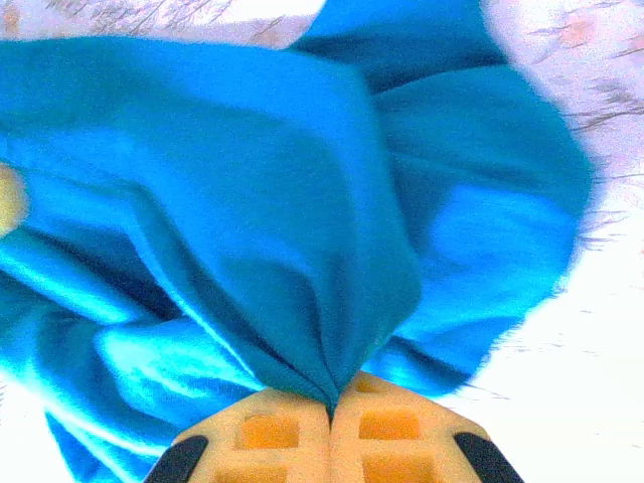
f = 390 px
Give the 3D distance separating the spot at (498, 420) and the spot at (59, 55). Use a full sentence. Measured point to point, the spot at (498, 420) and the spot at (59, 55) are 10.7 in apart.
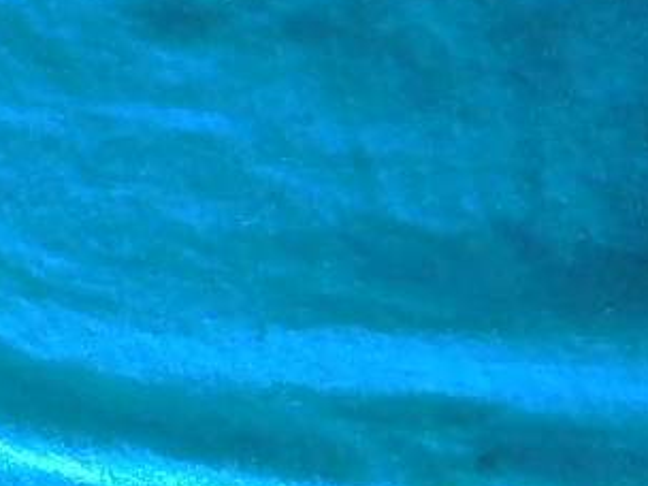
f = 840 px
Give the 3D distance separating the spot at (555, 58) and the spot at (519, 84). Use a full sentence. Measured point to point, the spot at (555, 58) and the spot at (519, 84) are 0.2 in apart.
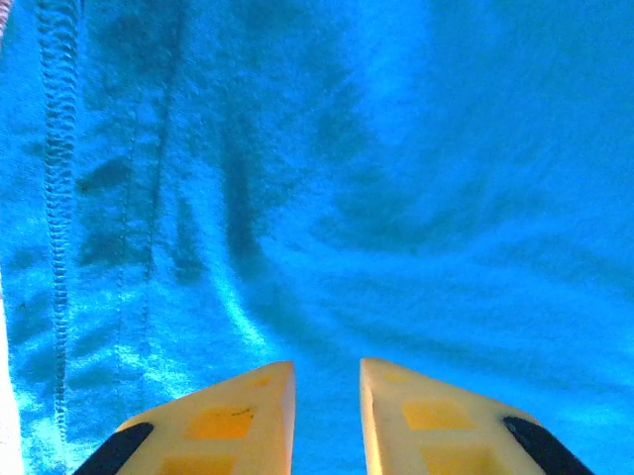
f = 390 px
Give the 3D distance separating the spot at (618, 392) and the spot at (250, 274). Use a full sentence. Measured point to point, the spot at (618, 392) and the spot at (250, 274) are 6.8 in apart.
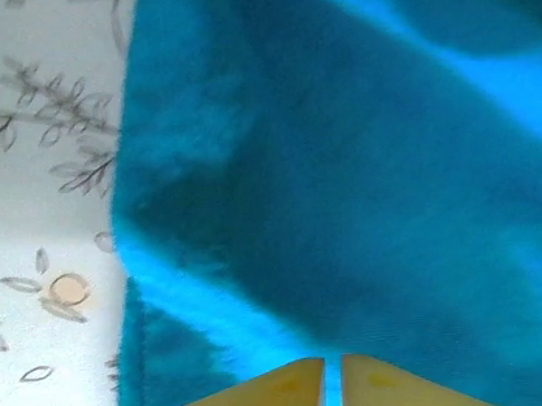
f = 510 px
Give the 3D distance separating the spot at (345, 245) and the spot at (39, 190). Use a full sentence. Measured point to point, the spot at (345, 245) and the spot at (39, 190) are 2.6 in apart.
